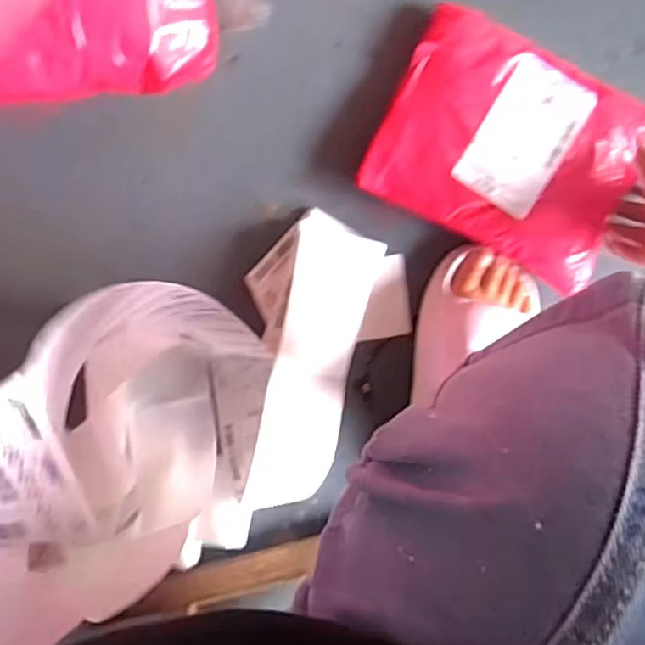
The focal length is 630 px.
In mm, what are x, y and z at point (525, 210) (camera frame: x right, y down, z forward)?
(181, -100, 554)

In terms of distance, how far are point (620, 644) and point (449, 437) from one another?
0.077m

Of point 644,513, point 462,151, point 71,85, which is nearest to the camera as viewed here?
point 644,513

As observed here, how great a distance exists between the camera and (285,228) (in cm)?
58.6

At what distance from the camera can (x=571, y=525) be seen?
177 mm

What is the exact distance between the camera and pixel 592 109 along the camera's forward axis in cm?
55.2

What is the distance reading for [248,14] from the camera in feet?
1.823

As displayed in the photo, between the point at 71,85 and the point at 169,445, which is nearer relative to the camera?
the point at 71,85

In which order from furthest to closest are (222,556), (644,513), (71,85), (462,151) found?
(222,556), (462,151), (71,85), (644,513)

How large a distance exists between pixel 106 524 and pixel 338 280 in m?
0.305

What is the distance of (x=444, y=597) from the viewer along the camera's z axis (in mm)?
215

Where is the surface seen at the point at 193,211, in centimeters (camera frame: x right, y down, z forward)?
(-12.0, -10.4, 59.2)

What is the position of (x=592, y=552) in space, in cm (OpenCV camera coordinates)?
(7.3, 6.2, 17.3)

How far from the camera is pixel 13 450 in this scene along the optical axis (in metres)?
0.241

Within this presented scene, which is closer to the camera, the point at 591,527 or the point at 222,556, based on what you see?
the point at 591,527

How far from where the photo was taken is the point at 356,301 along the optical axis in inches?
23.10

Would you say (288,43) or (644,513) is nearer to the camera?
(644,513)

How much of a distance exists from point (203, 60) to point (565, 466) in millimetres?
428

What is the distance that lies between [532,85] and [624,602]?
0.487 m

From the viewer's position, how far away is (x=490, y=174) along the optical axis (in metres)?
0.548

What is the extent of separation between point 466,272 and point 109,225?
33.0 cm

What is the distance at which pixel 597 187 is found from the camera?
0.561 meters

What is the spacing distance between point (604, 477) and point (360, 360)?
0.428m
